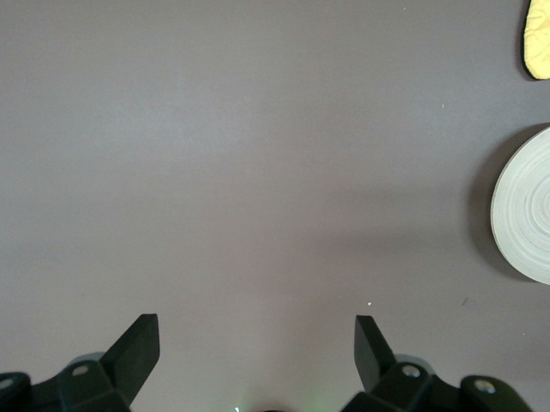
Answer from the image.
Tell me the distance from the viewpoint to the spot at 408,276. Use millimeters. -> 647 mm
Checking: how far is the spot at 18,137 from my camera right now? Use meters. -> 0.621 m
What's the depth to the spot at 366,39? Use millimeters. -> 577 mm
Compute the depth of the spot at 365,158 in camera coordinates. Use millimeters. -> 611 mm
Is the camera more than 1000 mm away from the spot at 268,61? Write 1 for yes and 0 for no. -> 0
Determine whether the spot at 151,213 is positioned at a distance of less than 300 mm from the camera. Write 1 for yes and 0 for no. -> 0
